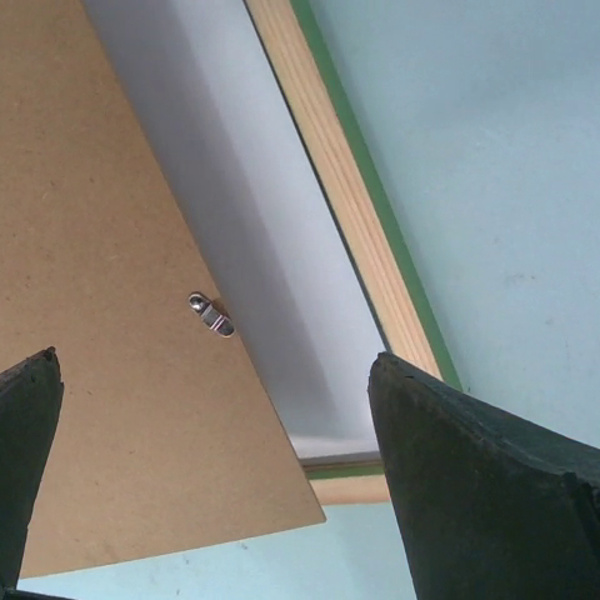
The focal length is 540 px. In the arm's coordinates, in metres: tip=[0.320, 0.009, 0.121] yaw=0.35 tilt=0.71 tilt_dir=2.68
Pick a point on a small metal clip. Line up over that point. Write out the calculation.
Small metal clip: pixel (211, 314)
Where the gripper would land: (343, 254)
Error right in the image ≈ -0.036 m
Error up in the image ≈ -0.018 m
Image right, in the arm's axes = (cos(yaw), sin(yaw)) = (cos(0.35), sin(0.35)) = (0.939, 0.343)
Image up, in the arm's axes = (-sin(yaw), cos(yaw)) = (-0.343, 0.939)
Move = error right · image right + error up · image up = -0.036 · (0.939, 0.343) + (-0.018) · (-0.343, 0.939) = (-0.028, -0.029) m
New position = tip + move = (0.320, 0.009) + (-0.028, -0.029) = (0.292, -0.020) m
Length of the move = √((-0.028)² + (-0.029)²) = 0.040 m
Lined up to begin with (within 0.02 m)? 0.040 ≥ 0.02, so no
